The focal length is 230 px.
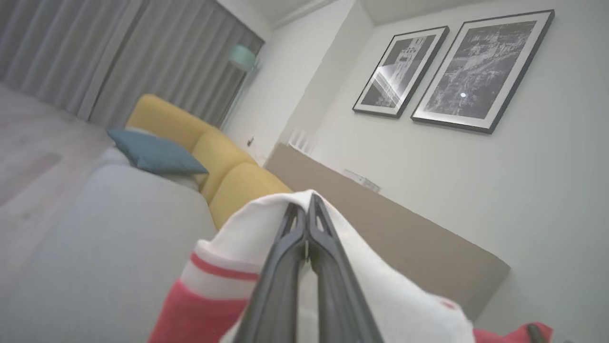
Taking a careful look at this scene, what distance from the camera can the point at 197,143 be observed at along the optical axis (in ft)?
8.10

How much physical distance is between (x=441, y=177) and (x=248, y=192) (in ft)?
3.07

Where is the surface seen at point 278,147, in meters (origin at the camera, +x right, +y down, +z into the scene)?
(-0.204, -0.268, 1.830)

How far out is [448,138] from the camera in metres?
1.12

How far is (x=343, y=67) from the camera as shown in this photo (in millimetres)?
1928

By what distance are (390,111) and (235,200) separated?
1.05 meters

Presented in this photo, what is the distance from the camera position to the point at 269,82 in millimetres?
2543

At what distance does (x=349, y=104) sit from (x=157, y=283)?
1.66 meters

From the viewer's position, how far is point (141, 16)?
262.7 centimetres

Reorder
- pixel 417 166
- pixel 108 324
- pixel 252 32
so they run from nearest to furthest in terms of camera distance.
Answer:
pixel 108 324 < pixel 417 166 < pixel 252 32

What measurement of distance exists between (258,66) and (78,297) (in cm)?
324.3

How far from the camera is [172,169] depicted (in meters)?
1.44

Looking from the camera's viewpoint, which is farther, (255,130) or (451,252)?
(255,130)

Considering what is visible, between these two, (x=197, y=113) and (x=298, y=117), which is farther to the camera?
(x=197, y=113)

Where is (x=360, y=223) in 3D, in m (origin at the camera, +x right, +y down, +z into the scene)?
(0.239, 0.178, 0.997)

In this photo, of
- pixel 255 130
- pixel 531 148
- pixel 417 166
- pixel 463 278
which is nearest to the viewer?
pixel 463 278

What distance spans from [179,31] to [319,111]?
233.1cm

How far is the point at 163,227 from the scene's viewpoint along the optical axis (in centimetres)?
87.7

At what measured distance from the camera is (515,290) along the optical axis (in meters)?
0.75

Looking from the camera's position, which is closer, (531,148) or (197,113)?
(531,148)

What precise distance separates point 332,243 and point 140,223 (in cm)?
96.0

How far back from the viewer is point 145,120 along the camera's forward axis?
228.8 centimetres

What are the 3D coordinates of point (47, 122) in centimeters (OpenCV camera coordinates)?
(-237.3, -55.3, 202.0)
